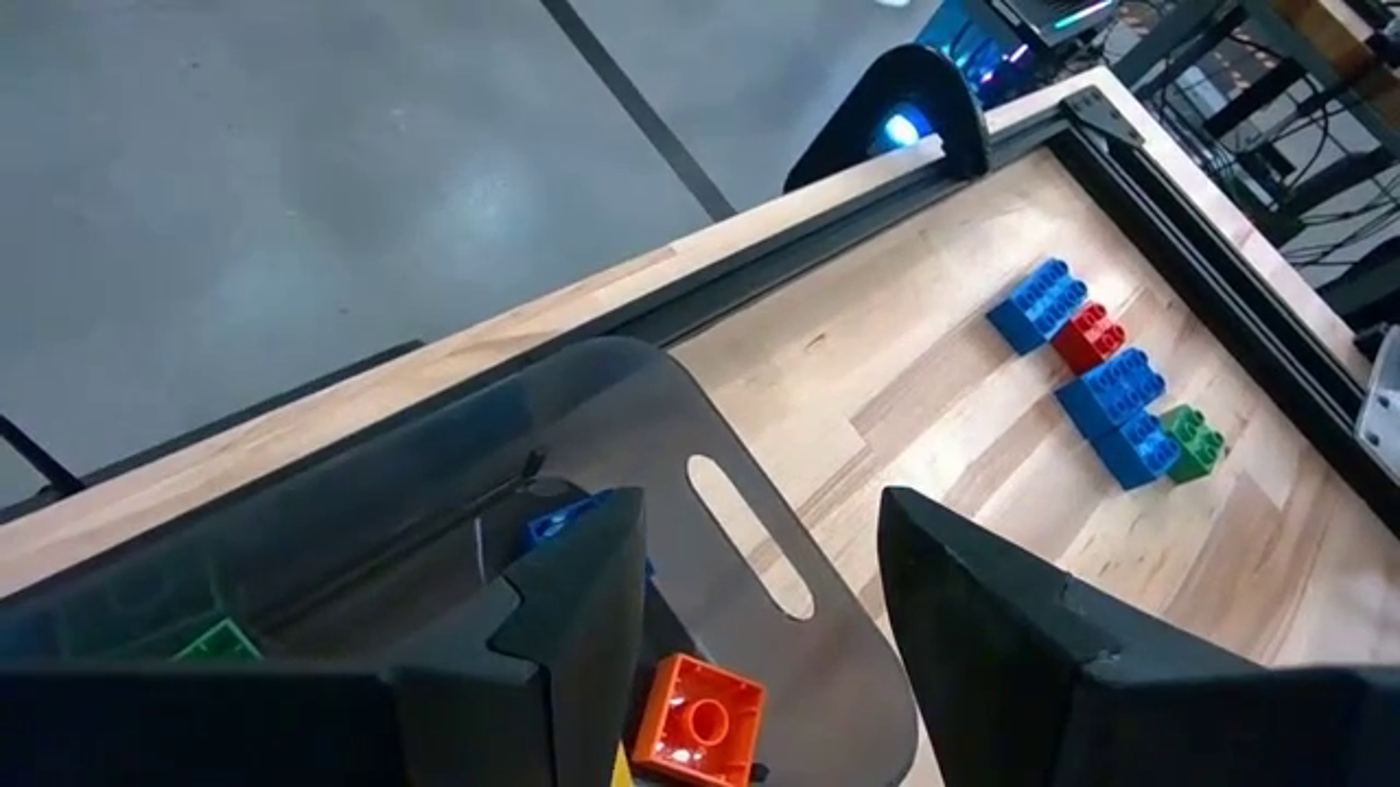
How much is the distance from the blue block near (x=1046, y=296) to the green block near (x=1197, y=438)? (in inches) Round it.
Around 5 inches, point to point.
